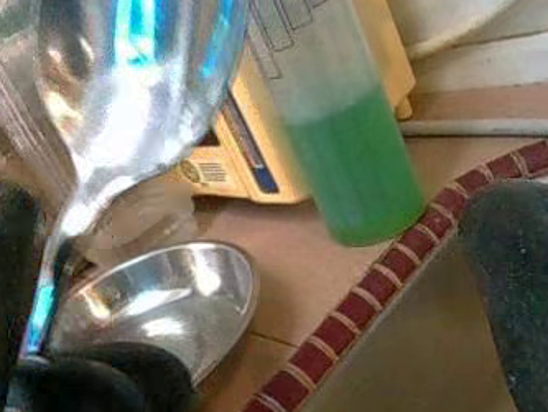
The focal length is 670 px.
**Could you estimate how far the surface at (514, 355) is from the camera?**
8.8 centimetres

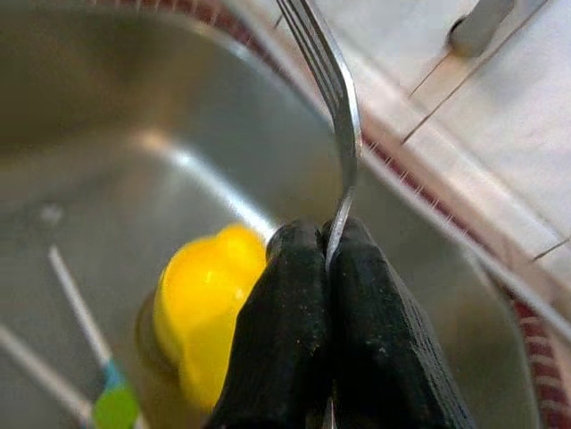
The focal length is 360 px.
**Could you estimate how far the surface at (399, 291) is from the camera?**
6.5 centimetres

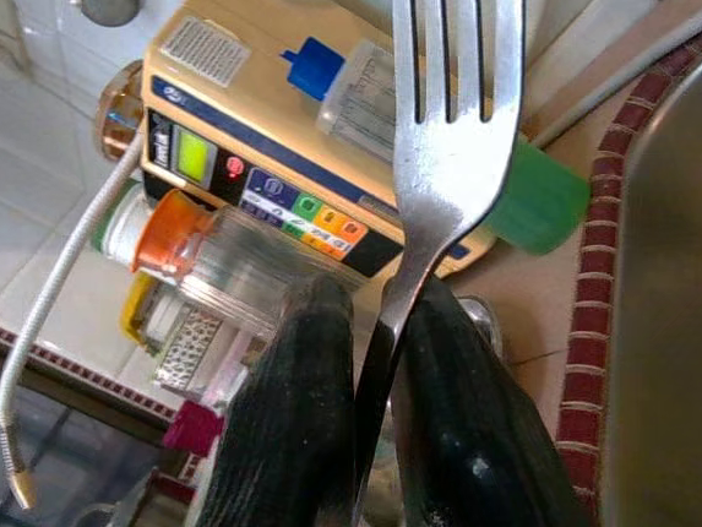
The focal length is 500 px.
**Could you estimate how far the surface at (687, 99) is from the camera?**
30.3 centimetres

